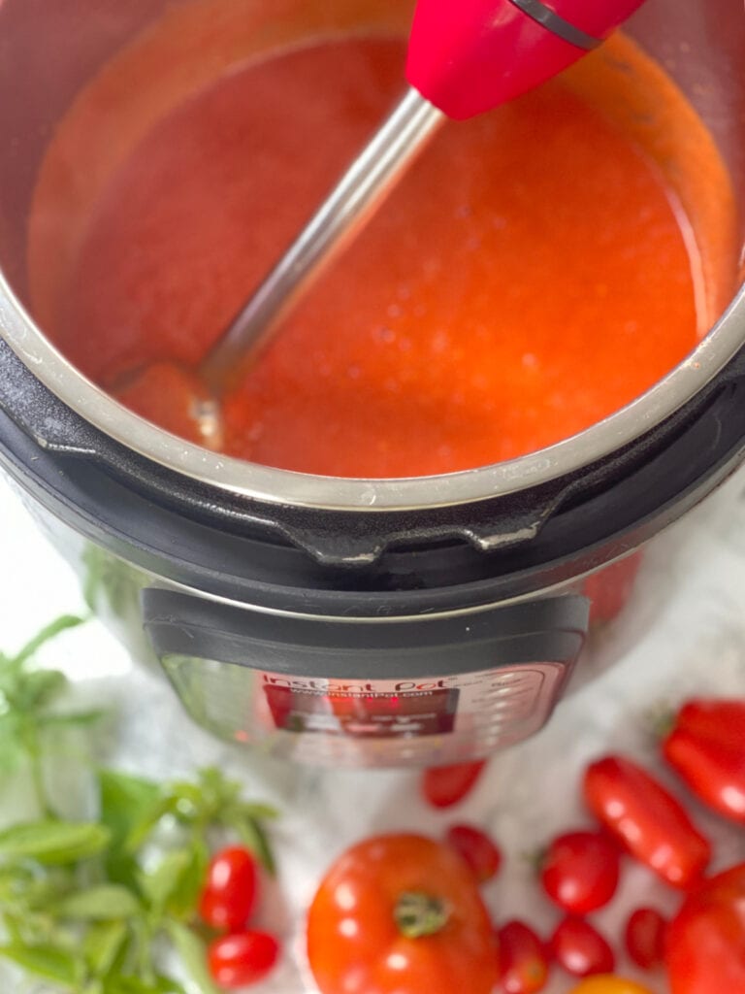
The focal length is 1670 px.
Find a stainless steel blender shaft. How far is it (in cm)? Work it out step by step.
Position in the image: (325, 237)
Endpoints: (209, 385), (429, 102)
Span in pixels = √((429 − 209)² + (385 − 102)²) = 358 px
Actual span ≈ 13.0 cm
Distance = focal length × actual span ÷ span in pixels = 1670 × 13.0 ÷ 358 = 60.6 cm
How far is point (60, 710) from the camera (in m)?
0.70
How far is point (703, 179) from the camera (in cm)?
67.5
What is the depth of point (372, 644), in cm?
51.9
